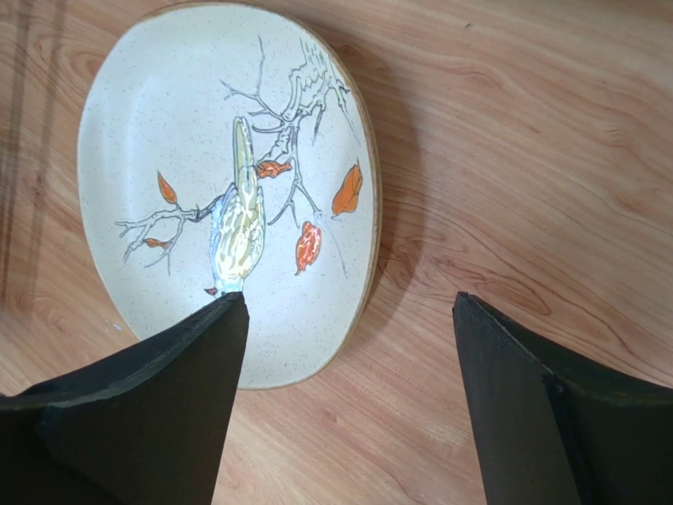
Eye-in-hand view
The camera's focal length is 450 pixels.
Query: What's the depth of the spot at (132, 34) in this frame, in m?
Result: ~0.236 metres
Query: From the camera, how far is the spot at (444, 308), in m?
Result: ~0.214 metres
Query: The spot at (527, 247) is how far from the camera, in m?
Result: ~0.191 metres
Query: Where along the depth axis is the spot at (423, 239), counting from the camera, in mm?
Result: ~213 millimetres
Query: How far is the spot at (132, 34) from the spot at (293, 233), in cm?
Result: ~13.3 centimetres
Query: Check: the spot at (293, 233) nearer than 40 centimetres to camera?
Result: yes
